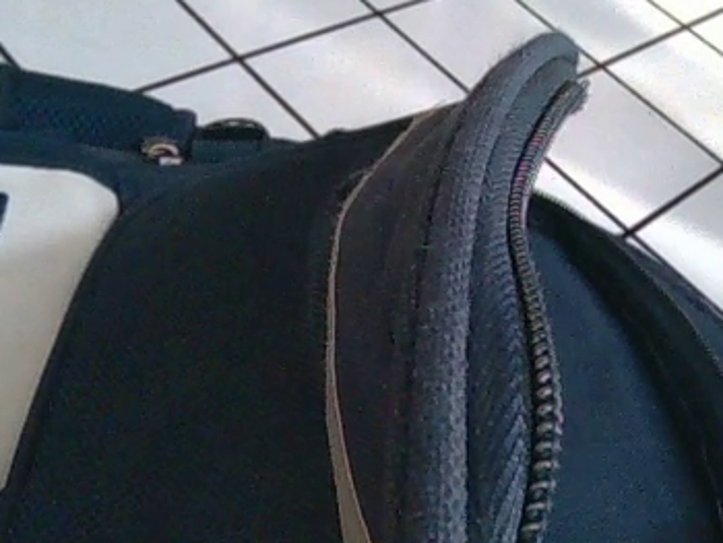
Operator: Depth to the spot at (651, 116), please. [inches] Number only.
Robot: 18.9
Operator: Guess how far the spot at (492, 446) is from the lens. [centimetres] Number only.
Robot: 6.8
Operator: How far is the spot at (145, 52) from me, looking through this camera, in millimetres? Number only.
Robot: 427
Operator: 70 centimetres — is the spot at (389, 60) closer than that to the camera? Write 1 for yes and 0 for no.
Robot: 1
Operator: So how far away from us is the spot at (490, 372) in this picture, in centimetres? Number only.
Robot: 7.2
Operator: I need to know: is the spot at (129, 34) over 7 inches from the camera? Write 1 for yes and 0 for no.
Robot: 1
